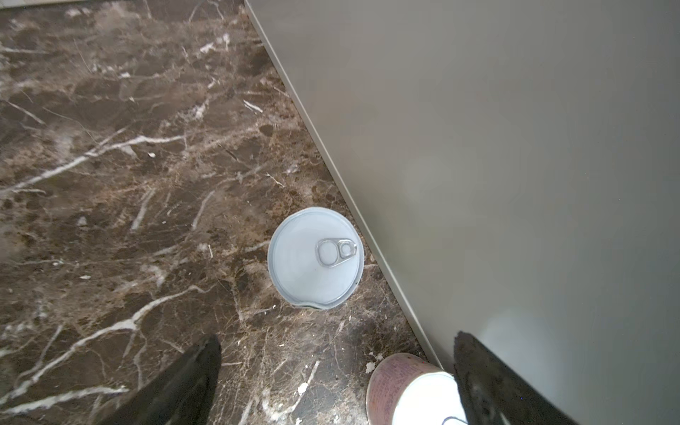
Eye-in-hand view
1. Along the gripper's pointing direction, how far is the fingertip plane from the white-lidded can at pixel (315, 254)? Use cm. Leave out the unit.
9.2
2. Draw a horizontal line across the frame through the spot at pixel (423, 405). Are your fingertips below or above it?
above
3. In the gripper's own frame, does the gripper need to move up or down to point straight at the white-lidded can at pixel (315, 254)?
down
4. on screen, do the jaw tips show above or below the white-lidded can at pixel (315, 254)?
below
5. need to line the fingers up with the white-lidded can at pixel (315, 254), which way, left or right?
left
